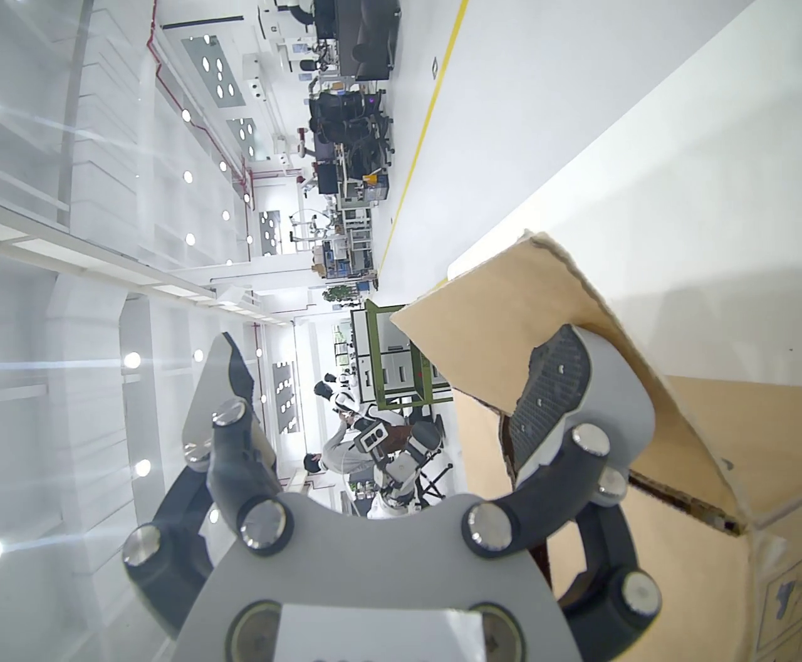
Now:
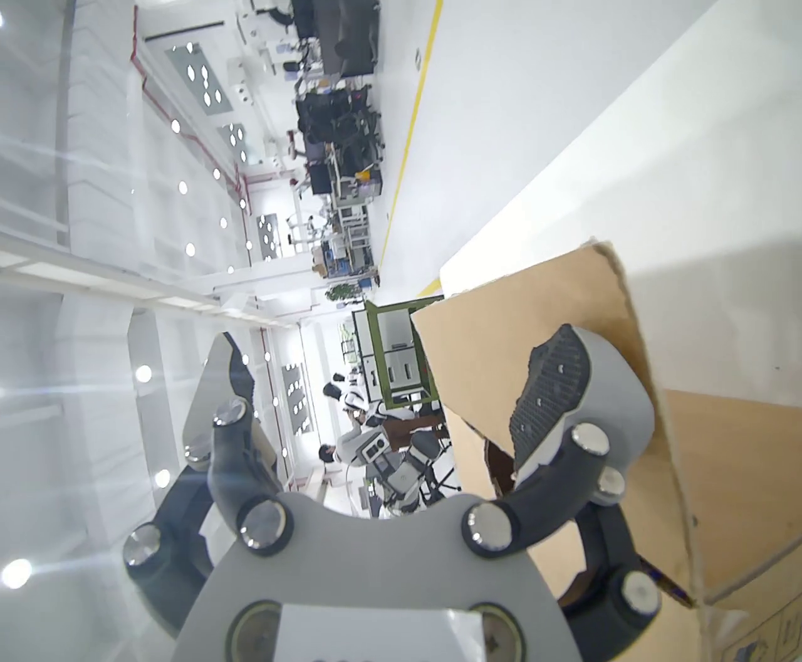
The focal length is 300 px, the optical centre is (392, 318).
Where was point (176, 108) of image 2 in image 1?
[188, 97]
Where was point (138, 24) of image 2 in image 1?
[157, 11]
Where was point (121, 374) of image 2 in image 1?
[110, 359]
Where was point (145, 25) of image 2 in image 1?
[164, 13]
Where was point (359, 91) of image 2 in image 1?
[373, 95]
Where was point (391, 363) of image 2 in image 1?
[386, 364]
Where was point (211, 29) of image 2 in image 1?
[230, 22]
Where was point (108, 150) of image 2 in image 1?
[117, 133]
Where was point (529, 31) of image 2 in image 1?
[547, 46]
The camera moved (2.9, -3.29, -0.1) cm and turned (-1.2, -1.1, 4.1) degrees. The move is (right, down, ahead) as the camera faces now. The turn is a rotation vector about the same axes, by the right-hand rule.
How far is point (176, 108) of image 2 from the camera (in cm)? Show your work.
Match in image 1: (188, 97)
Lens distortion: too large to triangulate
Estimated depth ≈ 493.1 cm
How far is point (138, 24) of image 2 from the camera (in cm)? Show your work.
Match in image 1: (157, 11)
Lens distortion: too large to triangulate
Estimated depth ≈ 388.6 cm
